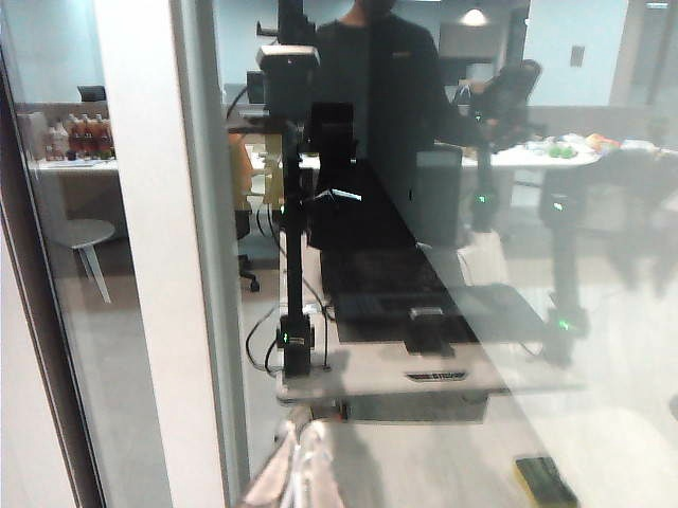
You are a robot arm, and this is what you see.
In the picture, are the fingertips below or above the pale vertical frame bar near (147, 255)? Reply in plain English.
In the picture, the fingertips are below the pale vertical frame bar near (147, 255).

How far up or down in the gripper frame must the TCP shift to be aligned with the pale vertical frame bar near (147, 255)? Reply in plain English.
For the arm to point straight at the pale vertical frame bar near (147, 255), its up/down shift in the gripper's own frame is 2 inches down.

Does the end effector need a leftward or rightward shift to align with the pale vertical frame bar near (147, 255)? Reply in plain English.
To grasp the pale vertical frame bar near (147, 255), the jaws have to slide left.

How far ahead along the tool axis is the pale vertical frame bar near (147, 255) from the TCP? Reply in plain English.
The fingertips would draw even with the pale vertical frame bar near (147, 255) after a forward move of 7 inches.

